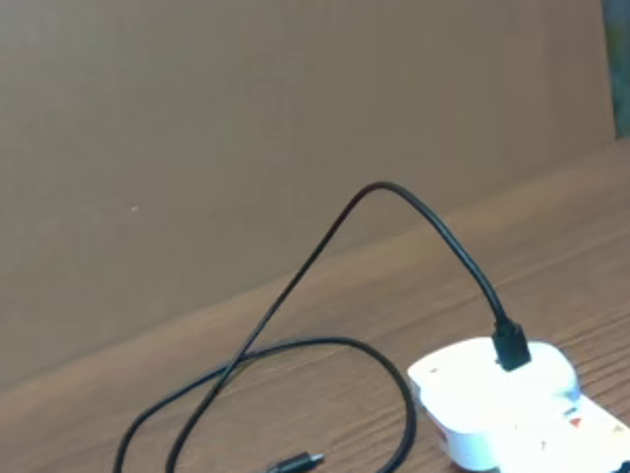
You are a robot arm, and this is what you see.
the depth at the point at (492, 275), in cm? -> The z-distance from the camera to the point at (492, 275) is 53.6 centimeters.
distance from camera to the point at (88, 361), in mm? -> The point at (88, 361) is at a depth of 603 millimeters.
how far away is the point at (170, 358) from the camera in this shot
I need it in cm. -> Looking through the camera, the point at (170, 358) is about 56.1 centimeters away.
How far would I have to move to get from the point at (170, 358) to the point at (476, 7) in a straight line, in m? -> The point at (476, 7) lies at a distance from the point at (170, 358) of about 0.416 meters.
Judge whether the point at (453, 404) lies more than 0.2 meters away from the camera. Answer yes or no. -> yes
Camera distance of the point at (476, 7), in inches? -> The point at (476, 7) lies at roughly 25.2 inches from the camera.
